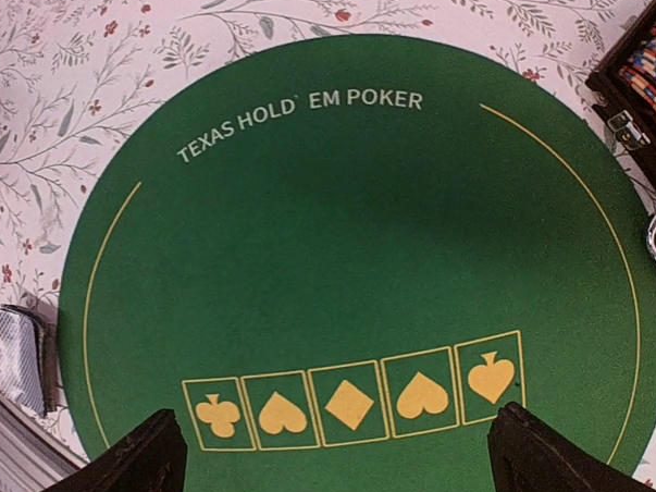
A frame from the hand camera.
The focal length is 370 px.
the spot at pixel (518, 446)-to-spot at pixel (604, 337) depth gap	11.5 centimeters.
the spot at pixel (504, 459)-to-spot at pixel (393, 19) depth gap	13.3 centimeters.
the spot at pixel (613, 160) z distance from camera	19.4 centimeters.
sensor-to-spot at pixel (353, 370) distance	21.6 centimeters.
camera depth of the spot at pixel (573, 160)	19.9 centimeters.
est. distance the spot at pixel (573, 160) to the spot at pixel (393, 19)	15.3 centimeters.
